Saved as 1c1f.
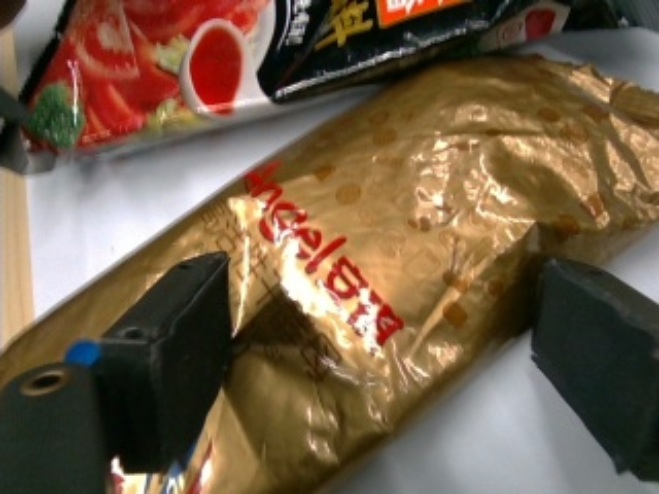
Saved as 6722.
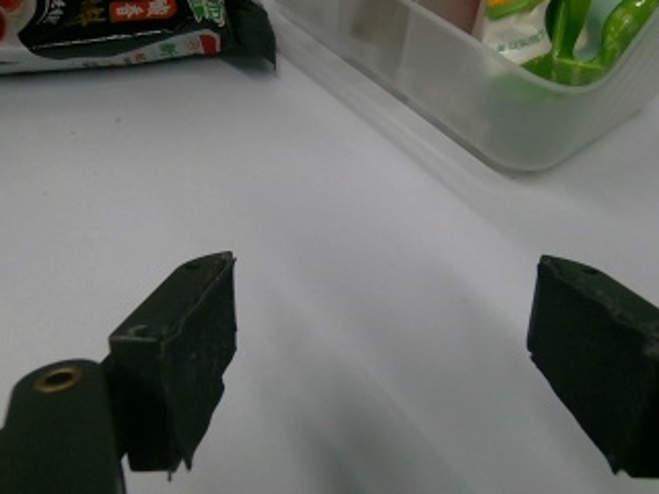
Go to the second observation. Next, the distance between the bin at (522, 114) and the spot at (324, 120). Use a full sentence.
A string stretched from the bin at (522, 114) to the spot at (324, 120) would measure 9.3 centimeters.
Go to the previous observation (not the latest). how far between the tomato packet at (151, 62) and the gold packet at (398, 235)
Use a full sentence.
The distance separating the tomato packet at (151, 62) and the gold packet at (398, 235) is roughly 12.1 centimeters.
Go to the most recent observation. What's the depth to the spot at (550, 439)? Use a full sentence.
The camera depth at the spot at (550, 439) is 13.4 centimeters.
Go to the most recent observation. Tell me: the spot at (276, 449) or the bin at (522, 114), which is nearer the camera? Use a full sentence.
Comparing the spot at (276, 449) and the bin at (522, 114), the smaller distance from the camera belongs to the spot at (276, 449).
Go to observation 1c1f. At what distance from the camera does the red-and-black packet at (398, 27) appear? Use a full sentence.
Looking through the camera, the red-and-black packet at (398, 27) is about 12.4 centimeters away.
